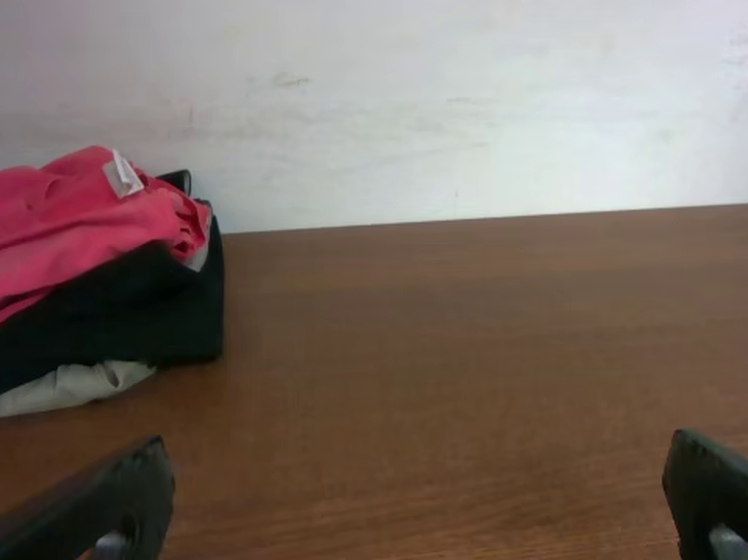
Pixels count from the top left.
Sideways move to line up with the dark garment at (136,310), please. Answer: Left: 21.5 cm.
Looking down from my wrist, is the white cloth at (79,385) off to my left? Answer: Yes.
From the tips of the fingers, how far forward along the approach axis is the dark garment at (136,310)? Answer: 26.1 cm.
Distance the end effector must still advance to draw level with the white cloth? Answer: 20.0 cm.
